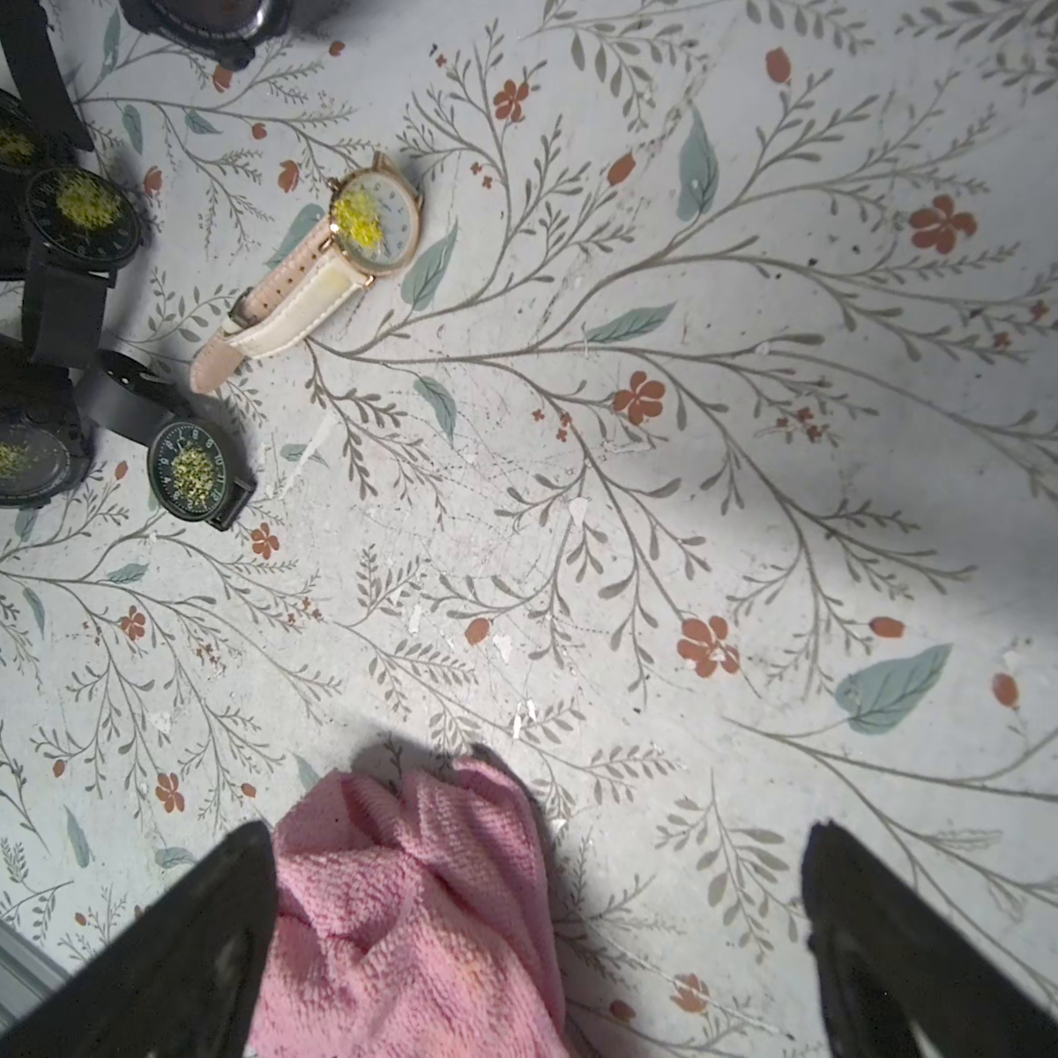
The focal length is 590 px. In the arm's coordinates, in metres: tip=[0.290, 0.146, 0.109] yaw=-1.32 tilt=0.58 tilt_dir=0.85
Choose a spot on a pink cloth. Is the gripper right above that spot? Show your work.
Pink cloth: at (413, 960)
Where the gripper would land: (661, 691)
Offset right in the image ≈ -0.067 m
Offset up in the image ≈ -0.073 m
Image right, in the arm's axes = (cos(yaw), sin(yaw)) = (cos(-1.32), sin(-1.32)) = (0.248, -0.969)
Image up, in the arm's axes = (-sin(yaw), cos(yaw)) = (0.969, 0.248)
Move = offset right × image right + offset up × image up = -0.067 × (0.248, -0.969) + (-0.073) × (0.969, 0.248) = (-0.087, 0.047) m
New position = tip + move = (0.290, 0.146) + (-0.087, 0.047) = (0.203, 0.193) m
Length of the move = √((-0.087)² + 0.047²) = 0.099 m
Lined up (within 0.02 m)? 0.099 ≥ 0.02, so no
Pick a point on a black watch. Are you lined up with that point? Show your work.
Black watch: at (201, 479)
Where the gripper would land: (661, 691)
Offset right in the image ≈ -0.185 m
Offset up in the image ≈ 0.066 m
Image right, in the arm's axes = (cos(yaw), sin(yaw)) = (cos(-1.32), sin(-1.32)) = (0.248, -0.969)
Image up, in the arm's axes = (-sin(yaw), cos(yaw)) = (0.969, 0.248)
Move = offset right × image right + offset up × image up = -0.185 × (0.248, -0.969) + 0.066 × (0.969, 0.248) = (0.018, 0.196) m
New position = tip + move = (0.290, 0.146) + (0.018, 0.196) = (0.308, 0.342) m
Length of the move = √(0.018² + 0.196²) = 0.197 m
Lined up (within 0.02 m)? 0.197 ≥ 0.02, so no
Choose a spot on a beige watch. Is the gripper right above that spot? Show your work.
Beige watch: at (360, 248)
Where the gripper would land: (661, 691)
Offset right in the image ≈ -0.101 m
Offset up in the image ≈ 0.138 m
Image right, in the arm's axes = (cos(yaw), sin(yaw)) = (cos(-1.32), sin(-1.32)) = (0.248, -0.969)
Image up, in the arm's axes = (-sin(yaw), cos(yaw)) = (0.969, 0.248)
Move = offset right × image right + offset up × image up = -0.101 × (0.248, -0.969) + 0.138 × (0.969, 0.248) = (0.109, 0.132) m
New position = tip + move = (0.290, 0.146) + (0.109, 0.132) = (0.399, 0.278) m
Length of the move = √(0.109² + 0.132²) = 0.171 m
Lined up (within 0.02 m)? 0.171 ≥ 0.02, so no
